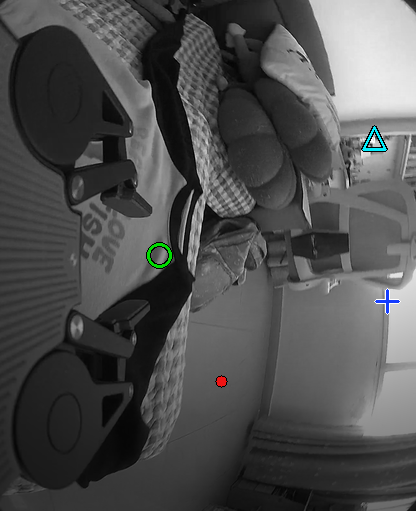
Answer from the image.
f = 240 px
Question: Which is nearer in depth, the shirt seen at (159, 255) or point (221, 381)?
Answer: Looks like the shirt seen at (159, 255).

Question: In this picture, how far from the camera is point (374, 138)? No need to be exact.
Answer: It's 1036 millimeters away.

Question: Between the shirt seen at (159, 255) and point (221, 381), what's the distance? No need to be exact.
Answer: Close to 1228 millimeters.

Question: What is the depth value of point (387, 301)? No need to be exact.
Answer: Approximately 1591 millimeters.

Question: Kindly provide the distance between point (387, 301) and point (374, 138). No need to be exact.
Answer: ~1364 millimeters

